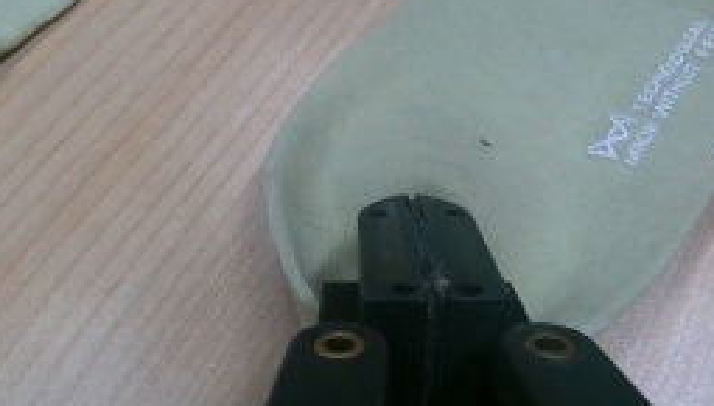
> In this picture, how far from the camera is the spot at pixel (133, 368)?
Approximately 10.6 cm.
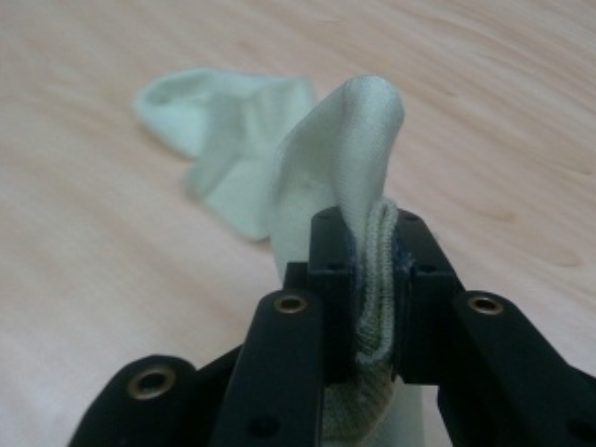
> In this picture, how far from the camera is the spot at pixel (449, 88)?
Approximately 27.1 cm.
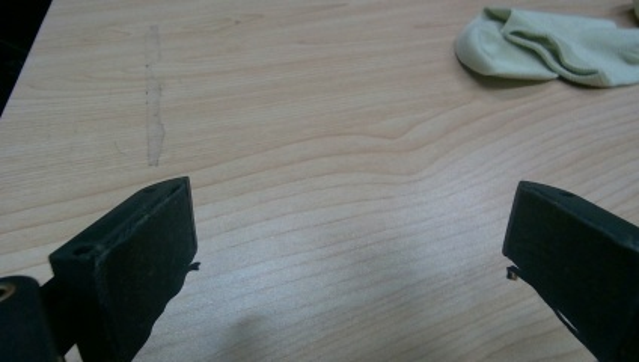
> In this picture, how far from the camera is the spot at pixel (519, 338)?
Approximately 10.8 cm.
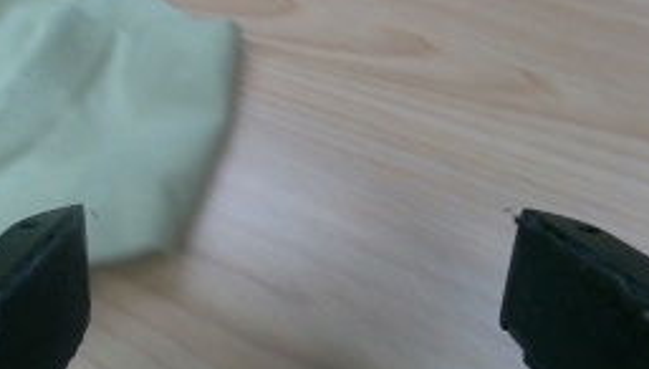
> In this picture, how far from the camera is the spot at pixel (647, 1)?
Approximately 20.4 cm.
